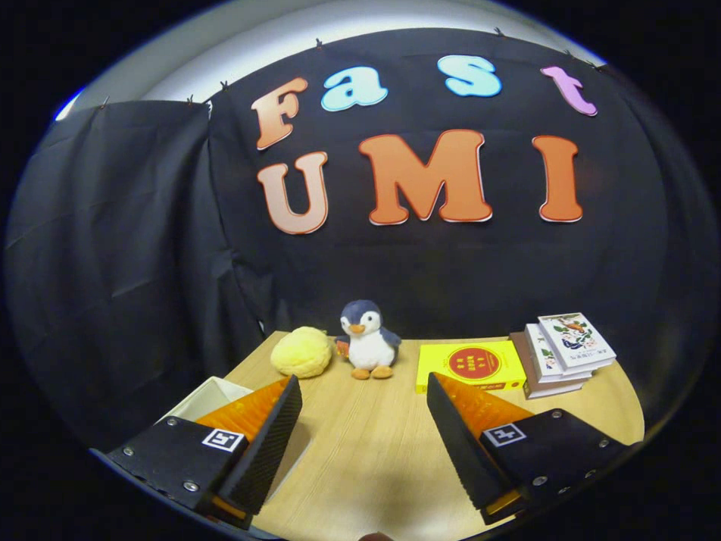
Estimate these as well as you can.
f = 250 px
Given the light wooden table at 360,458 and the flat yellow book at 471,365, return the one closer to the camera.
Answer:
The light wooden table.
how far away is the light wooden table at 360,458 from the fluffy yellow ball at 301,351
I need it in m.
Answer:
Close to 0.343 m.
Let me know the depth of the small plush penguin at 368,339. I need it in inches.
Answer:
Looks like 23.7 in.
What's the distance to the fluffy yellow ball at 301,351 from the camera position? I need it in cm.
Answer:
Roughly 60.1 cm from the viewpoint.
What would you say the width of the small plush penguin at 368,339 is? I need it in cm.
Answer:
Roughly 12.5 cm.
